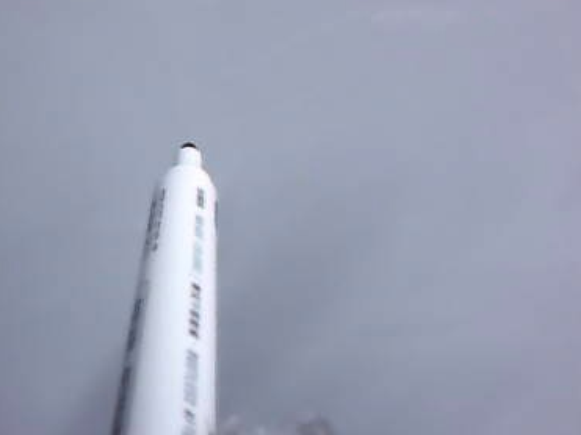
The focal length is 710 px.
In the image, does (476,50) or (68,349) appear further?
(68,349)

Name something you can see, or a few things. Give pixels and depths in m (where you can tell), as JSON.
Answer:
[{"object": "whiteboard", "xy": [472, 46], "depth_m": 0.277}, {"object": "white marker pen", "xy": [171, 345]}]

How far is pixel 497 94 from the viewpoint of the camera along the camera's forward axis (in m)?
0.280

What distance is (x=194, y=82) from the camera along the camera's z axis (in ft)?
1.003

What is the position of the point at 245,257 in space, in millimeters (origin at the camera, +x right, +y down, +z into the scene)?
(-21, 18, 327)

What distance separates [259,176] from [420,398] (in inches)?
4.89

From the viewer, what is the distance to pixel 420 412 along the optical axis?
1.098ft

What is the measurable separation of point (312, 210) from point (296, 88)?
0.053 m

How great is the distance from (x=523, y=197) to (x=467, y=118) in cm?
3.9

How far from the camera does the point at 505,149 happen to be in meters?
0.286

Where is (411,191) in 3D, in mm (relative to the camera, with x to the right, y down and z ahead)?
(49, -11, 297)

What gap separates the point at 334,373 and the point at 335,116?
122mm

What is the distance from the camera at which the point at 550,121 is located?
0.917 ft

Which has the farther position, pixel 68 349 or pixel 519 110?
pixel 68 349

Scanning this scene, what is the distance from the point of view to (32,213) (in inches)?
13.70

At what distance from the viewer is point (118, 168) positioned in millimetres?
328

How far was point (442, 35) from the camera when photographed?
27.8 centimetres
